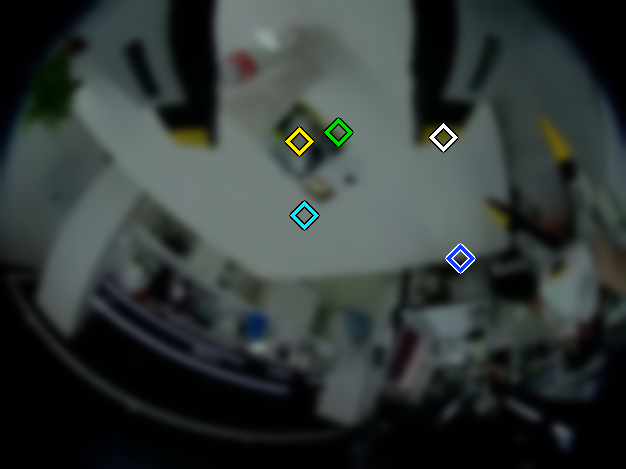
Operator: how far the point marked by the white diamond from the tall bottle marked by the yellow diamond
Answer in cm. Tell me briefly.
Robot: About 27.5 centimetres.
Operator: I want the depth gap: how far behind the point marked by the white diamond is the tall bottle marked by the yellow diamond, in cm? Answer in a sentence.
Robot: The tall bottle marked by the yellow diamond is 23.6 centimetres farther back.
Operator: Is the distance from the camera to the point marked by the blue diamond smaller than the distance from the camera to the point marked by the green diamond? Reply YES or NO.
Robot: NO
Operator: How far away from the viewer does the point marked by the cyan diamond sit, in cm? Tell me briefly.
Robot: About 53.5 centimetres.
